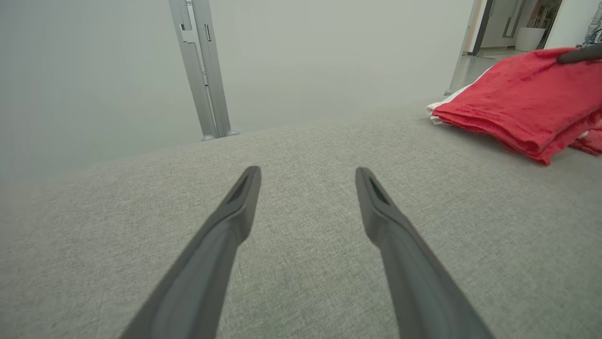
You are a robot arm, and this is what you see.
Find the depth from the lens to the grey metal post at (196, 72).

Around 547 mm.

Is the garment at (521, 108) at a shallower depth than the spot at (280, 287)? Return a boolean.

False

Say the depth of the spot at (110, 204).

Around 196 mm.

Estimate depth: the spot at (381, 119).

Around 365 mm.

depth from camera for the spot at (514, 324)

Around 115 mm.

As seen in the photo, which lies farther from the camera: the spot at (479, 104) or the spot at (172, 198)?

The spot at (479, 104).

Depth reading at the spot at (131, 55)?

Around 475 mm.

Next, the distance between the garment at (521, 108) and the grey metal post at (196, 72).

Around 602 mm.

